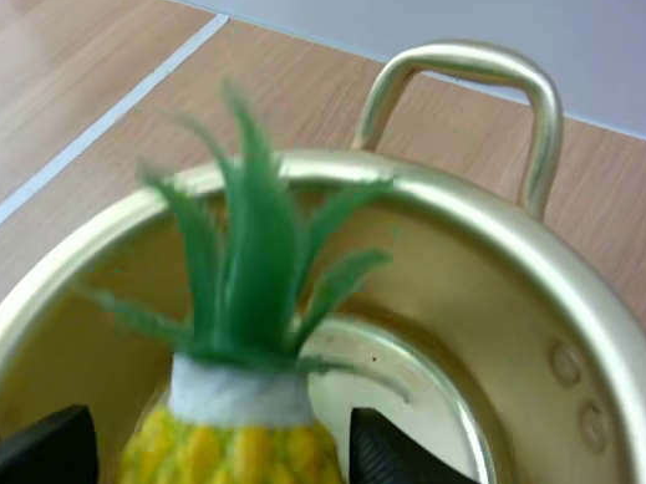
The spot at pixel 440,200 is 0.07 metres above the table.
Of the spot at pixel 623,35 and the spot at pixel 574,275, the spot at pixel 623,35 is lower.
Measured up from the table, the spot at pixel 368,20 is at 0.02 metres.
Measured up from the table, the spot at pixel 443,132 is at 0.00 metres.
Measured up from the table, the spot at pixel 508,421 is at 0.02 metres.
